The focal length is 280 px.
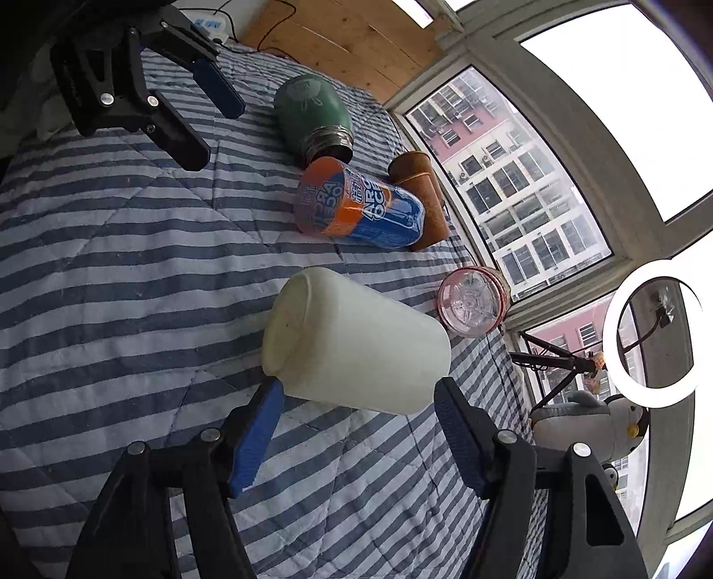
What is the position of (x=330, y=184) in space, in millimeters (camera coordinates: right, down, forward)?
(-20, -95, 194)

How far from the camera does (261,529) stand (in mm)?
109

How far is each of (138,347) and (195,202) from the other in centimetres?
10.9

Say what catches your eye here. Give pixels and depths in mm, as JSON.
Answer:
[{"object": "white cup", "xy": [357, 345], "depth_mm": 126}]

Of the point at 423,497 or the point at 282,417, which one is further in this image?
the point at 423,497

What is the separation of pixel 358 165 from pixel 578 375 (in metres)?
0.57

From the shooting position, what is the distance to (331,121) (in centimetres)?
22.2

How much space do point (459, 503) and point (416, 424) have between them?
0.381ft

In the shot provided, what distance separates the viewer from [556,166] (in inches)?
17.87

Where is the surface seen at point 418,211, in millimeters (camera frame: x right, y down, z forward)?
(61, -97, 258)

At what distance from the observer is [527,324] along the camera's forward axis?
0.53m

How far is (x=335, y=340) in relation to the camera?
4.72 inches

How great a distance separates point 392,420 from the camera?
0.21 m

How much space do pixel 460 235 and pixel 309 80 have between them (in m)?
0.47

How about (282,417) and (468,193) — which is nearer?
(282,417)

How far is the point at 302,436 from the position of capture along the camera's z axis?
154mm

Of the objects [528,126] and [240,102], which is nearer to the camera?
[240,102]

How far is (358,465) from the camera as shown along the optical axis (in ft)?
0.56
